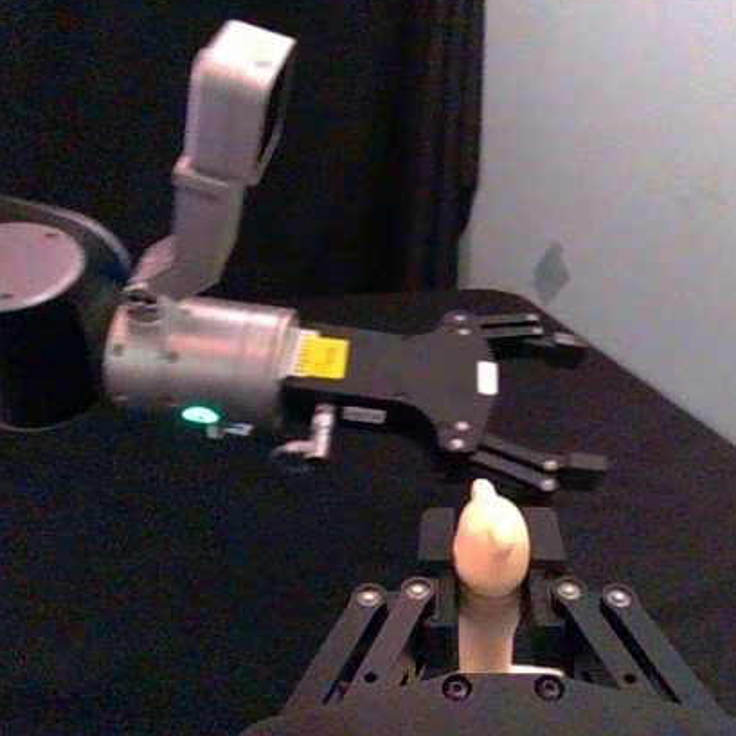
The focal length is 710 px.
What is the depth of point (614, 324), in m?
0.70
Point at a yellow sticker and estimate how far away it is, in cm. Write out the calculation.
Location: (321, 355)
Edges: (299, 355), (346, 360)
Apparent size = sqrt((346 - 299)**2 + (360 - 355)**2) = 47 px
Actual size ~ 2.1 cm
Distance from the camera = focal length * actual size / apparent size = 710 * 2.1 / 47 = 31.7 cm
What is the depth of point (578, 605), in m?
0.13
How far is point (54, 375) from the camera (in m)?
0.30
